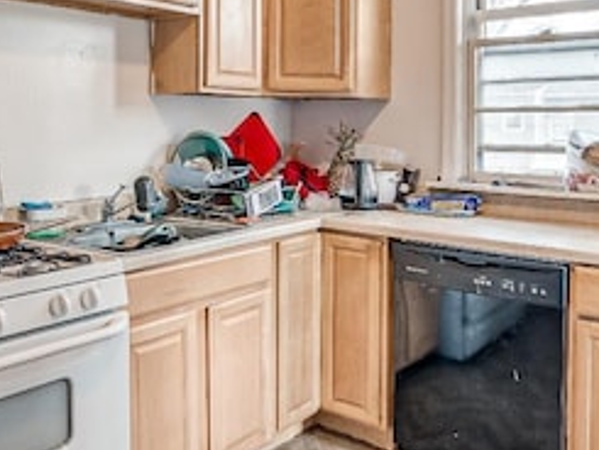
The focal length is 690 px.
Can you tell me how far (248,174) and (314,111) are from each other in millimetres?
832

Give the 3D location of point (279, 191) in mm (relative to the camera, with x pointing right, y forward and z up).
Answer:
(-91, 2961, 155)

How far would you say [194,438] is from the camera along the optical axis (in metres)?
2.40

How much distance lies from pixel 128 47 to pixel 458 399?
186 cm

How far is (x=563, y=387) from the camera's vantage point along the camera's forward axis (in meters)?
2.44

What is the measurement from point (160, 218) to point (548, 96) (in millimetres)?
1768

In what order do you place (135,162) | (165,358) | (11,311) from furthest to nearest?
1. (135,162)
2. (165,358)
3. (11,311)

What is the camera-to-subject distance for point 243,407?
2590mm

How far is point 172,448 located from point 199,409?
6.0 inches

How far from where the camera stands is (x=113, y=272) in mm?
1905

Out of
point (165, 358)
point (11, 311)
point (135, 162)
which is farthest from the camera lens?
point (135, 162)

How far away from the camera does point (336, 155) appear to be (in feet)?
11.4

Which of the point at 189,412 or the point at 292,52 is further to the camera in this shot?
the point at 292,52

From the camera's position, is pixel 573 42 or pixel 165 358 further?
pixel 573 42

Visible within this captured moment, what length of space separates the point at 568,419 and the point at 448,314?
496 mm

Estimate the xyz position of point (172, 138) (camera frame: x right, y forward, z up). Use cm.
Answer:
(-57, 300, 39)

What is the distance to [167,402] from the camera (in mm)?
2283

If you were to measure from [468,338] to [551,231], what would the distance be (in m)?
0.55

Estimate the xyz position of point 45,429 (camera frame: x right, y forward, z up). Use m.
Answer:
(-0.64, 1.79, -0.50)

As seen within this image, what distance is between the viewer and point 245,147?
3.23 metres

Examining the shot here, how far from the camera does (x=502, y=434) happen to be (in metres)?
2.60

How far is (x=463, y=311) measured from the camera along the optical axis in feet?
8.56

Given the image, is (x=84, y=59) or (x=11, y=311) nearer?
(x=11, y=311)
